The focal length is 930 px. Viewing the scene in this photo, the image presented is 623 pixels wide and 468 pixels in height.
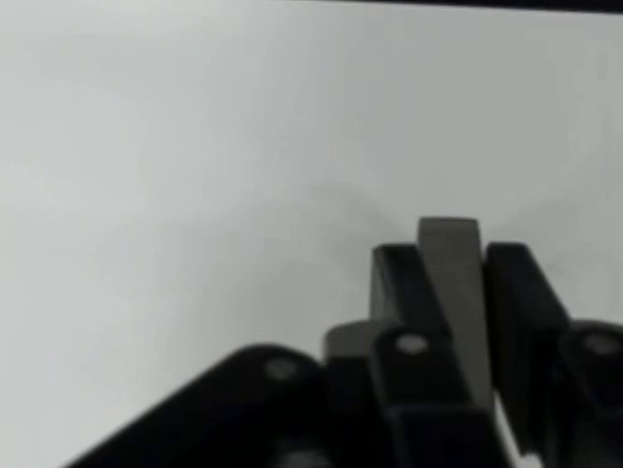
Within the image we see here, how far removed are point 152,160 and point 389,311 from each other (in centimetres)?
10.7

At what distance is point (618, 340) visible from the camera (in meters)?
0.13

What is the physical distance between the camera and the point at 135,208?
22.8cm

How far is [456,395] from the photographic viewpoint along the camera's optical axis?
0.12 meters

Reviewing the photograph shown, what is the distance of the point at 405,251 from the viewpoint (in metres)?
0.16

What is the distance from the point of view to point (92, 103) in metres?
0.24

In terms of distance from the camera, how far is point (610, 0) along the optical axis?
387 mm

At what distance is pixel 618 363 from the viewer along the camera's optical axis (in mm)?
125

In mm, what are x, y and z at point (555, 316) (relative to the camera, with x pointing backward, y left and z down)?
(-141, -37, 12)

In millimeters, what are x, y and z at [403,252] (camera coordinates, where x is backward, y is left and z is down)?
(-162, -16, 3)

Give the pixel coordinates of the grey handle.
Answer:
(459, 294)

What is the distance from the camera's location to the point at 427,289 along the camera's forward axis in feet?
0.49
